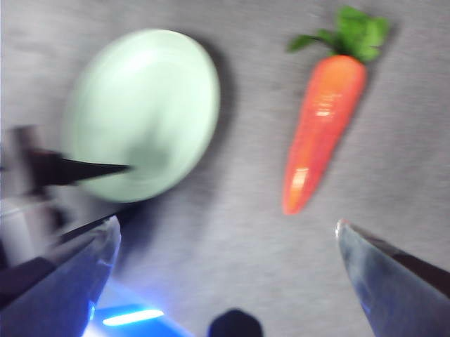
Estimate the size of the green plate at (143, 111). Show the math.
Real size ≈ 20.7 cm
Edge pixels: (101, 196), (182, 34)
Size in pixels = sqrt((182 - 101)^2 + (196 - 34)^2) = 181 px
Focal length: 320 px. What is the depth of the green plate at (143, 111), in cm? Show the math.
Distance from the camera = focal length * real size / size in pixels = 320 * 20.7 / 181 = 36.6 cm
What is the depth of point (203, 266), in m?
0.314
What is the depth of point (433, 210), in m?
0.248
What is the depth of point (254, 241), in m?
0.299
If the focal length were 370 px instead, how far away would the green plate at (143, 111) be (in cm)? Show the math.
Distance from the camera = focal length * real size / size in pixels = 370 * 20.7 / 181 = 42.3 cm
